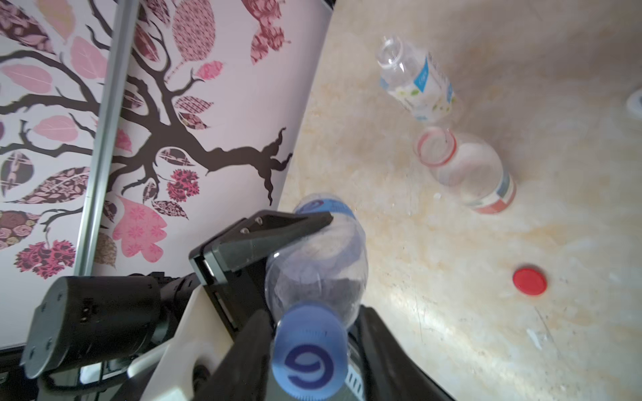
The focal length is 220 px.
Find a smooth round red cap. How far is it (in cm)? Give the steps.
Pixel: (529, 281)
Opposite edges: (520, 291), (540, 269)
Size in pixels = √((540 − 520)² + (291 − 269)²) = 30 px
Actual size ≈ 3.6 cm
Distance from the camera = focal length × actual size ÷ size in pixels = 220 × 3.6 ÷ 30 = 26.4 cm
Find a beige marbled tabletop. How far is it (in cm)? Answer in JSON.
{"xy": [452, 329], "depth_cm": 34.2}
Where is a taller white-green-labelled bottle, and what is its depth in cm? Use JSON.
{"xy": [417, 87], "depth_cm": 27.5}
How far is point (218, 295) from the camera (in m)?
0.16
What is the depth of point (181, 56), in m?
0.52
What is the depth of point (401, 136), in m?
0.45
